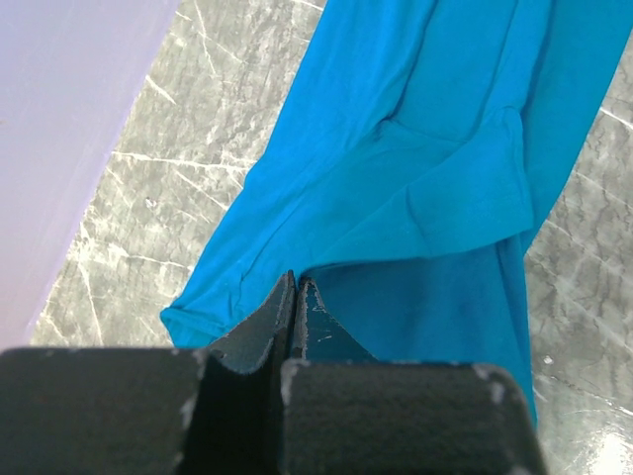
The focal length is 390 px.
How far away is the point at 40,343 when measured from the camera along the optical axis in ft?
1.341

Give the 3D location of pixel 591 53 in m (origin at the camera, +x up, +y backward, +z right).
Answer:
(0.122, -0.251, 0.182)

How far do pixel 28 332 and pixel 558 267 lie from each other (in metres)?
0.505

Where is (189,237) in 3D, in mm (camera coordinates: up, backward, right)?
(2, -356, -116)

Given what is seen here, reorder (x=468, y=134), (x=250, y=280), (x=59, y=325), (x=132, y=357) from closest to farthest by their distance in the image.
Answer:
(x=132, y=357) → (x=468, y=134) → (x=250, y=280) → (x=59, y=325)

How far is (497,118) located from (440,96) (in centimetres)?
4.6

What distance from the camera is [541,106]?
0.843 feet

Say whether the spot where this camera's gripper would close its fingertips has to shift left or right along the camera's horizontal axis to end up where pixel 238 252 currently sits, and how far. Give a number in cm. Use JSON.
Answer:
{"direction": "left", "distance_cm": 5.6}

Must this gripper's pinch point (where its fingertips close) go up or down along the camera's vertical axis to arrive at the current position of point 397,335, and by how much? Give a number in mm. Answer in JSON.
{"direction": "down", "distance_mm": 45}

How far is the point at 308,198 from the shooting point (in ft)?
1.001

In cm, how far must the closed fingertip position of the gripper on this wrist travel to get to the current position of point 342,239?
12.9

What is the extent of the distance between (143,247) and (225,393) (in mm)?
367

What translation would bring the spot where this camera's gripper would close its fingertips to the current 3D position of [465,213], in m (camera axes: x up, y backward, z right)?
(0.035, -0.102, 0.104)

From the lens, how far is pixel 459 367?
0.033 metres

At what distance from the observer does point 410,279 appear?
10.05 inches

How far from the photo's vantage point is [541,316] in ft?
0.769

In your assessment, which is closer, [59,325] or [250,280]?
[250,280]

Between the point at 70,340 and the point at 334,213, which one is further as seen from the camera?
the point at 70,340

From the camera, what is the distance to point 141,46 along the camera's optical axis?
0.421 metres

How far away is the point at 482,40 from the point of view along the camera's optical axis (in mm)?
283

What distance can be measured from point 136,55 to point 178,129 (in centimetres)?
11.0

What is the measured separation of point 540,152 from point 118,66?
0.410 meters

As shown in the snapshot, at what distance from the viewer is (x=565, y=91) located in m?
0.253

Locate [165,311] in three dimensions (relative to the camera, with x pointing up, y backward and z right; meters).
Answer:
(-0.059, -0.321, -0.124)

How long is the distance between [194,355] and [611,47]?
32.3cm

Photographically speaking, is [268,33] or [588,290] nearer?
[588,290]

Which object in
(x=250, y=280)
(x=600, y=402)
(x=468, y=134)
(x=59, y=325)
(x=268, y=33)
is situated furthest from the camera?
(x=59, y=325)
